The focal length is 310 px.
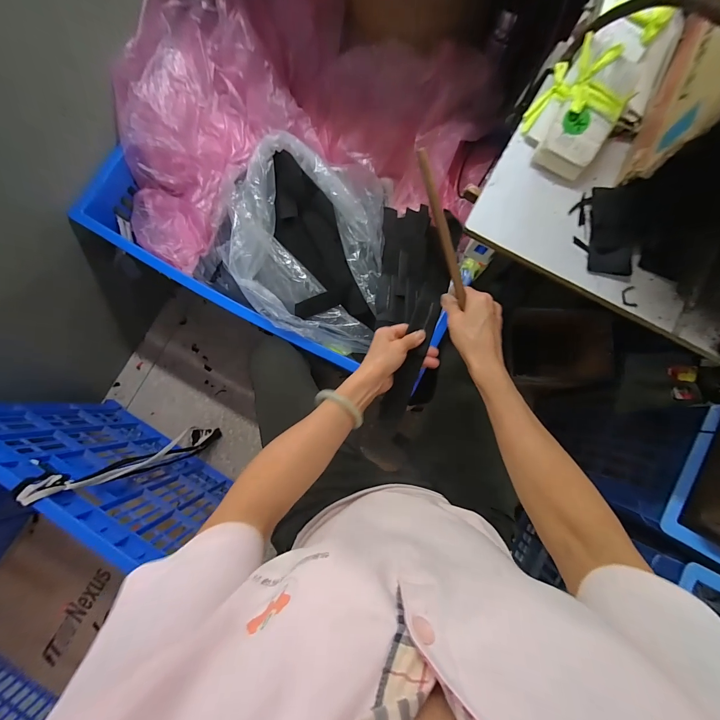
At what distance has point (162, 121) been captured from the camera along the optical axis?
2.239 feet

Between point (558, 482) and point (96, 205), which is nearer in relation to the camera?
point (558, 482)

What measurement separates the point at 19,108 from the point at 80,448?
0.708m

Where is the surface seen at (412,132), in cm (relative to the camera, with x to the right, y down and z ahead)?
(11.6, -49.9, 69.1)

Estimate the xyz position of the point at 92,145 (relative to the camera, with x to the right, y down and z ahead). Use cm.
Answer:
(-64.4, -51.5, 75.8)

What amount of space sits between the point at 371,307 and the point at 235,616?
56.8 cm

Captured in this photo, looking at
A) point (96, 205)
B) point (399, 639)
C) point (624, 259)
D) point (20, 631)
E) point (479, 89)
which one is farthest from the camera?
point (20, 631)

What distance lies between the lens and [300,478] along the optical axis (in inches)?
14.11

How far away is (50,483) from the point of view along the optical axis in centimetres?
56.0

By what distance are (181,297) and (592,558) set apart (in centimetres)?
118.5

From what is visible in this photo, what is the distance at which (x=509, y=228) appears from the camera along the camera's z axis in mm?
387

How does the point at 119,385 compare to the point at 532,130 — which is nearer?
the point at 532,130

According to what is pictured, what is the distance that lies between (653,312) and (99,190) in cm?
103.4

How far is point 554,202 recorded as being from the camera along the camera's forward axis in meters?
0.388

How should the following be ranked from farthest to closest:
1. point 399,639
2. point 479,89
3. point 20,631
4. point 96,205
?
1. point 20,631
2. point 96,205
3. point 479,89
4. point 399,639

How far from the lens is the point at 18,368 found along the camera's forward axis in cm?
78.9

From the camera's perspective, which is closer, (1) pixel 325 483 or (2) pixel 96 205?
(1) pixel 325 483

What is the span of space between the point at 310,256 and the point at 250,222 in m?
0.135

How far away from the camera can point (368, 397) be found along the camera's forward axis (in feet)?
1.351

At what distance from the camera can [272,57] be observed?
2.234ft

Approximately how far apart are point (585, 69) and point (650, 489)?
2.241 ft

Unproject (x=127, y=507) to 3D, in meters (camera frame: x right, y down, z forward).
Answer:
(-0.499, 0.317, 0.675)

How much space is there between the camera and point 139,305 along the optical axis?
38.02 inches
